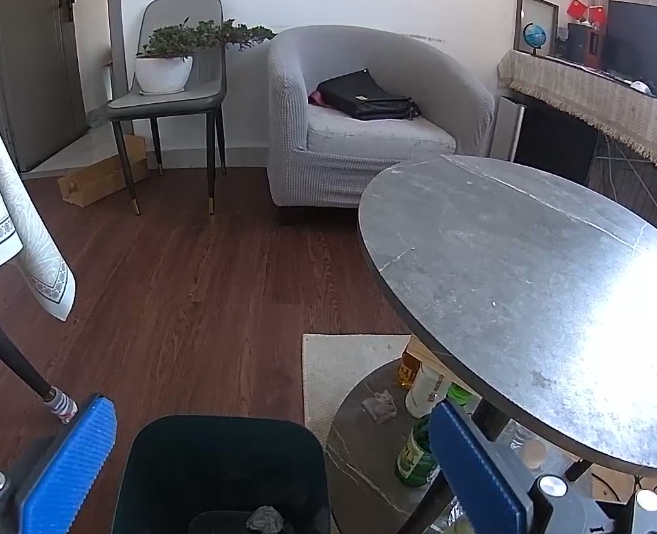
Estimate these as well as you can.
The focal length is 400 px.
am i right that the point at x=267, y=461 is further from camera than the point at x=85, y=173
[A] No [B] Yes
Answer: [A] No
The point at x=195, y=529 is how far from the camera?
[A] 1.7 feet [B] 3.0 feet
Answer: [A] 1.7 feet
I want to know how far the point at x=84, y=176 is from the camera.
[A] 2.3 feet [B] 4.9 feet
Answer: [B] 4.9 feet
